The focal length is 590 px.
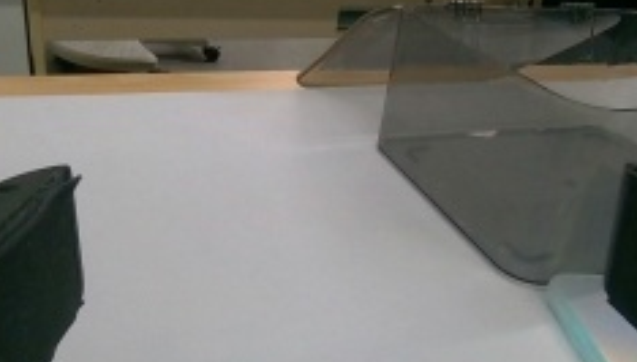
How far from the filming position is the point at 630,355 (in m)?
0.270

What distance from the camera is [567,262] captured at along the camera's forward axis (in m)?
0.303

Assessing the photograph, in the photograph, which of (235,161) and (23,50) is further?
(23,50)

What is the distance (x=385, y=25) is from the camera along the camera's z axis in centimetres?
40.6

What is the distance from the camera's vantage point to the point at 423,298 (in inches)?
11.13

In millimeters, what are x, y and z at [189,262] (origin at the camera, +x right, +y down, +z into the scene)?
(-62, 39, 277)

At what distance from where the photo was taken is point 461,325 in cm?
27.1

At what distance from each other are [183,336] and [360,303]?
0.082 metres

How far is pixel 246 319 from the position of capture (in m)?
0.252

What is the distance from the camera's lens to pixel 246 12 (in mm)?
1498

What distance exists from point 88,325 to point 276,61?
203.7 centimetres

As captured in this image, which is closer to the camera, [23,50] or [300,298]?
[300,298]

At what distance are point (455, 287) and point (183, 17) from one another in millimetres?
1305

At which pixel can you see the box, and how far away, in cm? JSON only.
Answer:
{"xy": [597, 137], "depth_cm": 26.5}

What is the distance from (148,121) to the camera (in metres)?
0.403

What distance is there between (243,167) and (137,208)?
78mm

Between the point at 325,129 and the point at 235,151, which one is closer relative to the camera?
the point at 235,151

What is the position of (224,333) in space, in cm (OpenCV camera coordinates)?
(-3.9, 6.2, 24.2)
